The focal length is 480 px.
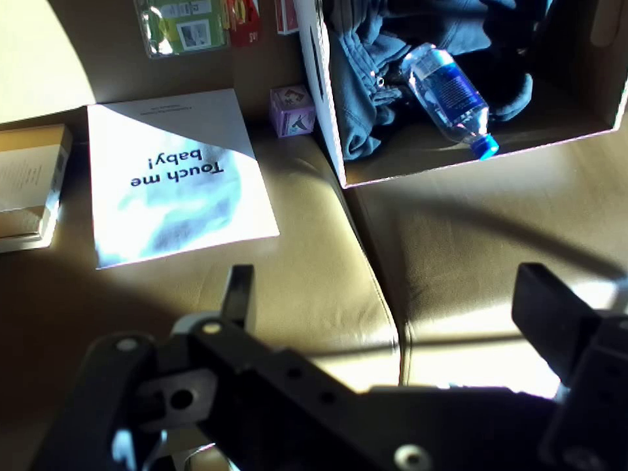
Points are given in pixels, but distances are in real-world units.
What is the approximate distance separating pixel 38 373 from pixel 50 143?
0.355 metres

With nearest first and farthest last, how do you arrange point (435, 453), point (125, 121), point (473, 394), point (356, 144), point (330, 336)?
point (435, 453)
point (473, 394)
point (330, 336)
point (356, 144)
point (125, 121)

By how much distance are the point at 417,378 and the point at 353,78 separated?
41.1cm

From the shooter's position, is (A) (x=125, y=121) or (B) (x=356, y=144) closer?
(B) (x=356, y=144)

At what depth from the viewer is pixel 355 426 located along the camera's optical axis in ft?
0.247

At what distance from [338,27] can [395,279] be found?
33.3 centimetres

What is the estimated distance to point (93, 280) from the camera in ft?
1.990

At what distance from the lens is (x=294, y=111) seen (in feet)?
2.661

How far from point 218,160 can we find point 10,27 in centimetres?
33.4

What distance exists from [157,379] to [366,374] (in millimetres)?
540

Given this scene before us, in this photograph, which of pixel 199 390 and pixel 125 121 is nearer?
pixel 199 390

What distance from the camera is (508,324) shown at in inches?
24.86

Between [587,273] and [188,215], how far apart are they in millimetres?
535

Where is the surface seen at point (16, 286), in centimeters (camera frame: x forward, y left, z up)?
(60.2, 38.1, -6.5)

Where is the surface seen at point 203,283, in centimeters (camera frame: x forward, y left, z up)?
(60.8, 14.2, -6.2)

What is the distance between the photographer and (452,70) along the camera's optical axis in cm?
66.0

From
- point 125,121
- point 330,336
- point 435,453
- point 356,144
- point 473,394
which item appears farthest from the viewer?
point 125,121

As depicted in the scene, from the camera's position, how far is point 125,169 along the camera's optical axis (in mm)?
674

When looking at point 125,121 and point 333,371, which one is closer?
point 333,371

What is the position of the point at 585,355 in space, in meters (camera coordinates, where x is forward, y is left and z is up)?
(0.099, -0.055, -0.024)

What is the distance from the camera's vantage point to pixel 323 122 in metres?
0.707

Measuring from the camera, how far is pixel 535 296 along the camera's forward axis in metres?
0.149

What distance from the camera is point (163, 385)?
0.110 meters
